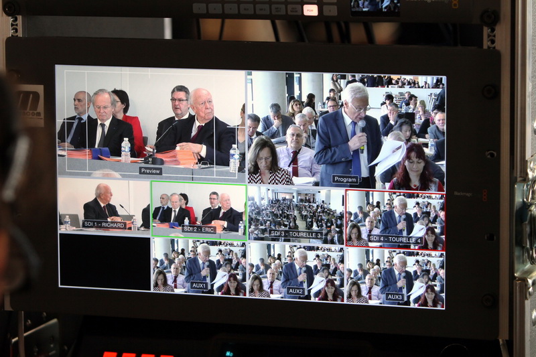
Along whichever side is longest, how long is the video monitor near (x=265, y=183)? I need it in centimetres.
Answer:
44.0 centimetres.
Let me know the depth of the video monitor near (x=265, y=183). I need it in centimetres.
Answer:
102.2 centimetres.
